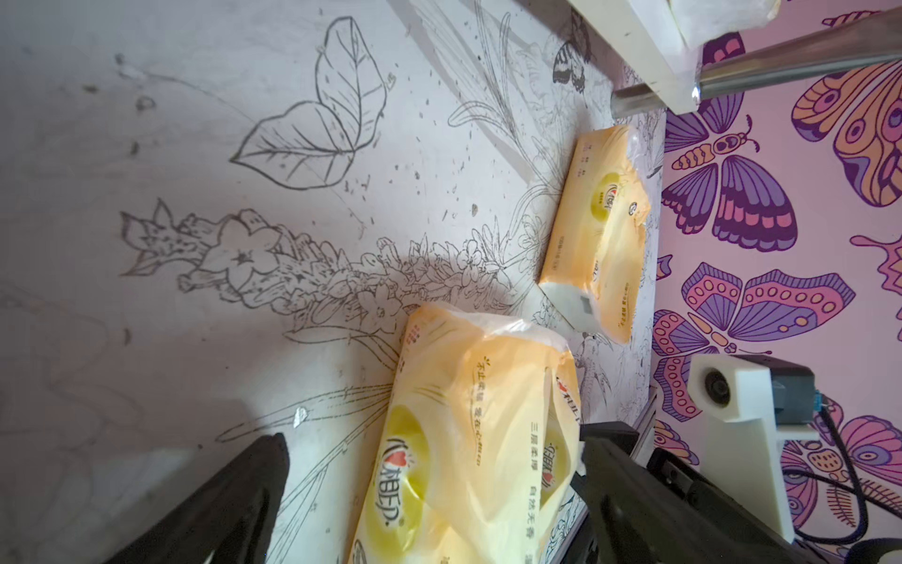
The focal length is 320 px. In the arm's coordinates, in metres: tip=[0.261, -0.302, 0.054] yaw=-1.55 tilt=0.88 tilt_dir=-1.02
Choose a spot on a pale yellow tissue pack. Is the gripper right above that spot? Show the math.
Pale yellow tissue pack: pixel (477, 453)
Going straight down, the gripper lands at: (406, 437)
Offset right in the picture ≈ 0.015 m
Offset up in the picture ≈ -0.005 m
Picture right, in the arm's axes = (cos(yaw), sin(yaw)) = (cos(-1.55), sin(-1.55)) = (0.021, -1.000)
Picture up, in the arm's axes = (-sin(yaw), cos(yaw)) = (1.000, 0.021)
Move = offset right × picture right + offset up × picture up = 0.015 × (0.021, -1.000) + (-0.005) × (1.000, 0.021) = (-0.005, -0.015) m
Target = tip + move = (0.261, -0.302) + (-0.005, -0.015) = (0.256, -0.317) m
Distance to move = √((-0.005)² + (-0.015)²) = 0.016 m
Lined up (within 0.02 m)? 0.016 < 0.02, so yes
